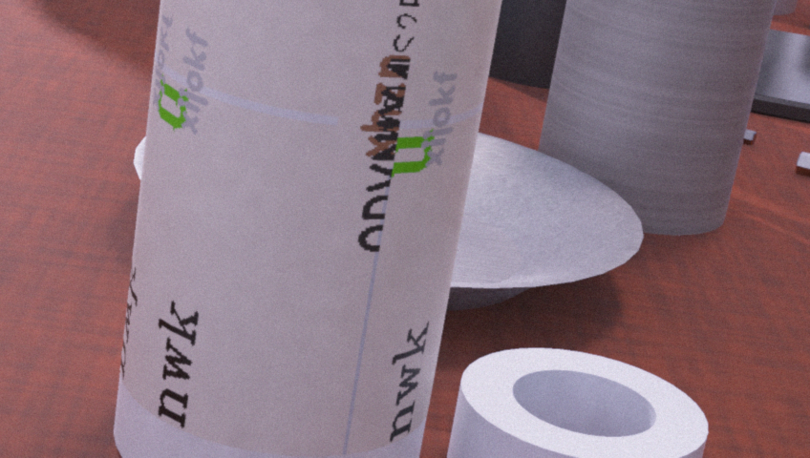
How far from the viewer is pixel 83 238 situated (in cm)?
46.8

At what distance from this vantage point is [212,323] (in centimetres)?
33.1

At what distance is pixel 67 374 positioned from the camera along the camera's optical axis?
38.9 centimetres

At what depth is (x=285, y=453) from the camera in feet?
1.11

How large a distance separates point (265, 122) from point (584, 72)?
244mm

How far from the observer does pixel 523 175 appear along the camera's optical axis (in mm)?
535

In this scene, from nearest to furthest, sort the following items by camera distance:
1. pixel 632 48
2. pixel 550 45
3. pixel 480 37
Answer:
pixel 480 37
pixel 632 48
pixel 550 45

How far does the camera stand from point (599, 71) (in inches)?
21.19

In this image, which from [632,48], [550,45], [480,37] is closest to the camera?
[480,37]

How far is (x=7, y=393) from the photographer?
37.6 centimetres

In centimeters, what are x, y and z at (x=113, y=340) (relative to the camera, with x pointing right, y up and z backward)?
(-7.0, -2.7, -41.0)

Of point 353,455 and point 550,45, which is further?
point 550,45

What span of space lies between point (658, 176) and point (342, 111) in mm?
246

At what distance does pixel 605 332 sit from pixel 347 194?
6.36 inches

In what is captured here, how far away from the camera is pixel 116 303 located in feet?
1.41

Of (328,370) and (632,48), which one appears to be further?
(632,48)

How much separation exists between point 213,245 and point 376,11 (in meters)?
0.06

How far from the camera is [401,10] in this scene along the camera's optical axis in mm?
309

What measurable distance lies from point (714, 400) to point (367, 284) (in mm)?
139

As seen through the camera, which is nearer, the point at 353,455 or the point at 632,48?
the point at 353,455

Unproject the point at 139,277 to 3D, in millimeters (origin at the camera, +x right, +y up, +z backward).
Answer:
(-54, -10, -345)

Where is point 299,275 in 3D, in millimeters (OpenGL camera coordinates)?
(-20, -9, -324)

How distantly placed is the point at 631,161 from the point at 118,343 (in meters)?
0.20
